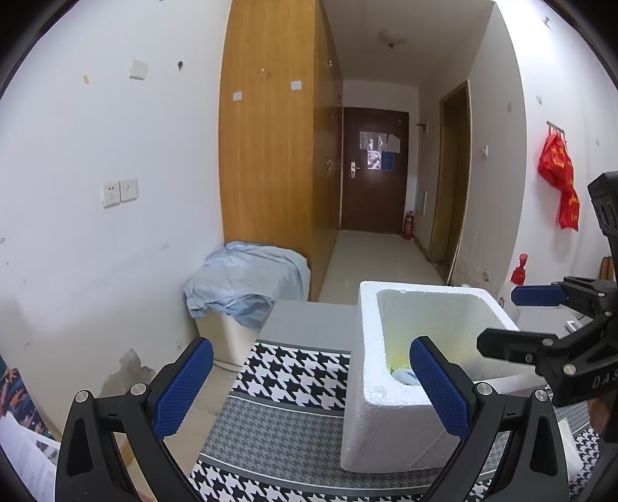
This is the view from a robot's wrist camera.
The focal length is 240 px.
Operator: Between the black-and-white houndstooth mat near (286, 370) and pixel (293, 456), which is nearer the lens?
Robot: pixel (293, 456)
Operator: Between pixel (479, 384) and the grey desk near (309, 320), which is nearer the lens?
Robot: pixel (479, 384)
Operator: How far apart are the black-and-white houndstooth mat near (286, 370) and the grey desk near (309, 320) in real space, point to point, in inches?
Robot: 5.6
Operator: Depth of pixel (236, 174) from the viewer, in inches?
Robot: 51.5
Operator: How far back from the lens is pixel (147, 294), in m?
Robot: 0.855
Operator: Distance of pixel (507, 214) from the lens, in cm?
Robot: 111.1
